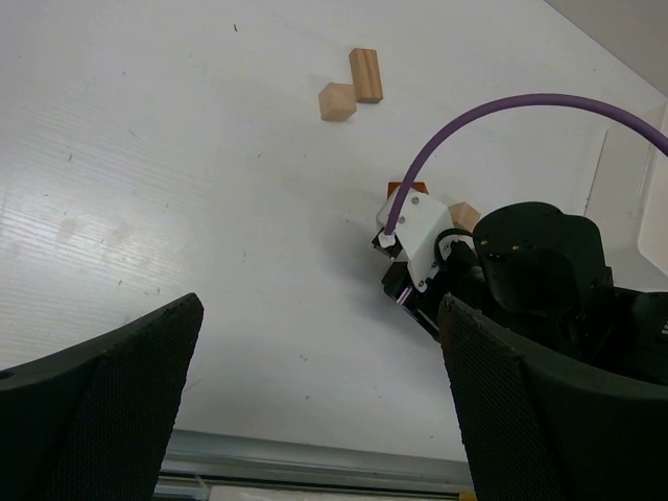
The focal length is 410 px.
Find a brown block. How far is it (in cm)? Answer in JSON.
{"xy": [365, 68], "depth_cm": 46.4}
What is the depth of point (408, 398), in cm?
47.2
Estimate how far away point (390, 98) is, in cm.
49.4
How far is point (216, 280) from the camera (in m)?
0.39
